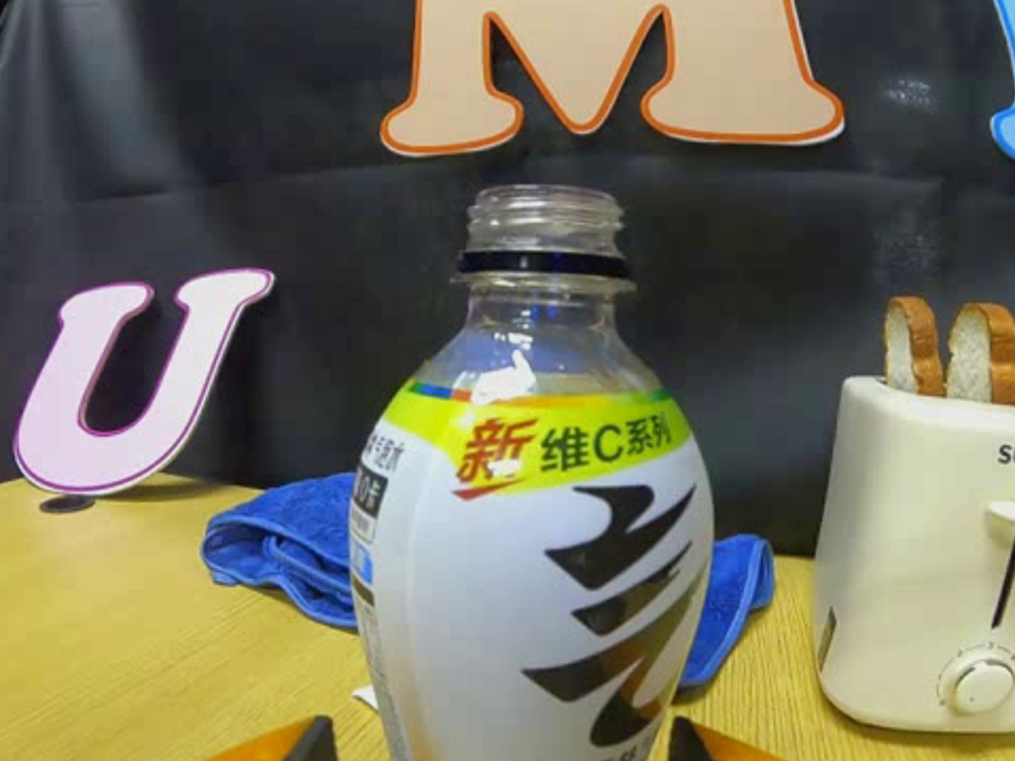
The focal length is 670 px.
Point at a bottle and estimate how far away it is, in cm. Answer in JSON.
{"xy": [530, 518], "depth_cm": 9.1}
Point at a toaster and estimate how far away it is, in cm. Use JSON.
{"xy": [973, 486], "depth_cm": 21.9}
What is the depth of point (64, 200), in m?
0.613
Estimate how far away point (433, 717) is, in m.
0.101
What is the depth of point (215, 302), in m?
0.605
